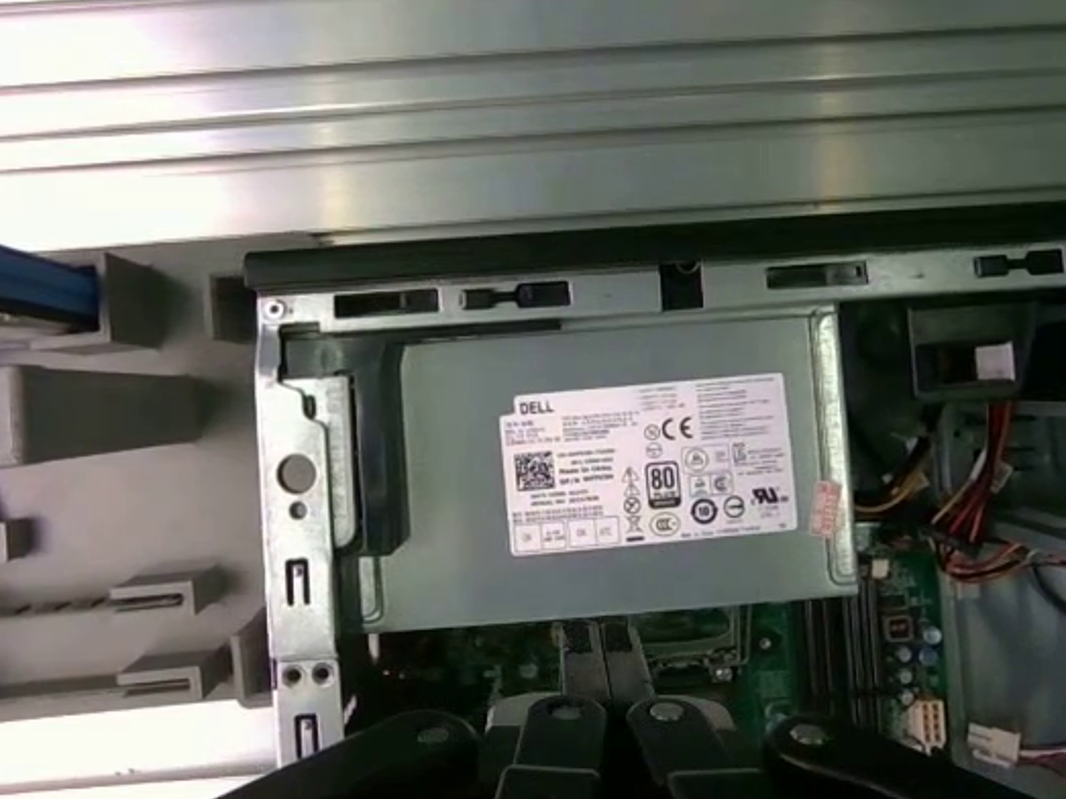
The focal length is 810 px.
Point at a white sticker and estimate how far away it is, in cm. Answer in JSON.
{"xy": [677, 461], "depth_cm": 21.6}
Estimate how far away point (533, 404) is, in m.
0.22
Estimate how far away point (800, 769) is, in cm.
9.6
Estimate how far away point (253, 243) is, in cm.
37.2
